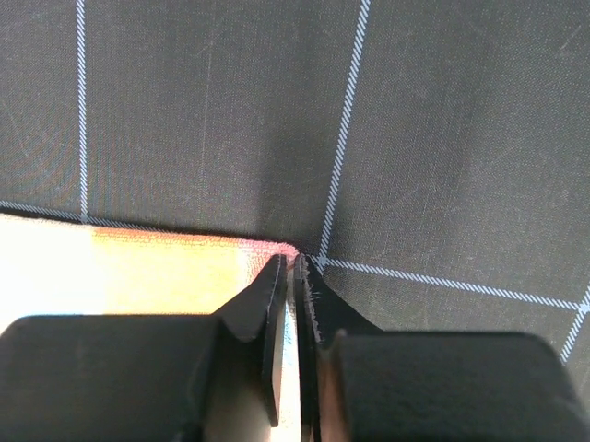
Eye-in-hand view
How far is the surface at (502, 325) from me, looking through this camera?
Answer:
5.8 inches.
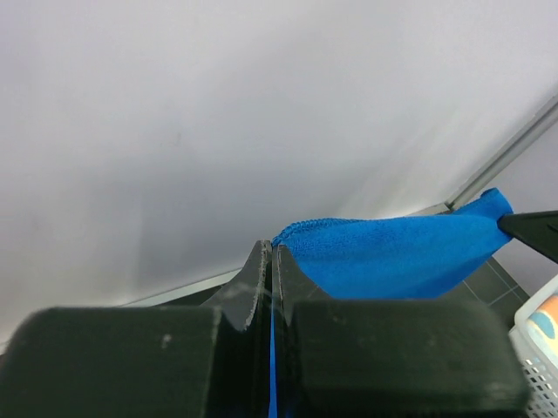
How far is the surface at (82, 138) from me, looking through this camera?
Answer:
8.4 inches.
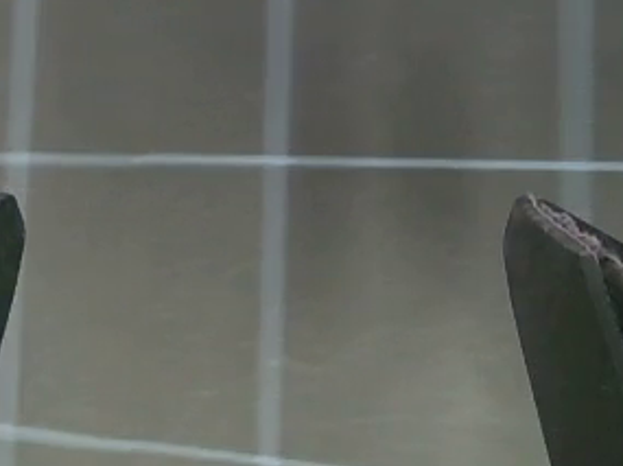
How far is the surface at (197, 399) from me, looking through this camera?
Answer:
12.8 inches.
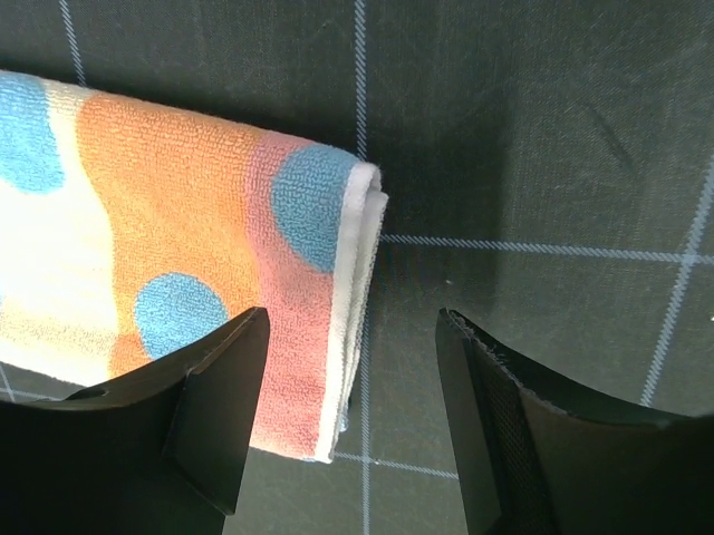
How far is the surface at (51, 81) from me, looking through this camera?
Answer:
5.8 inches.
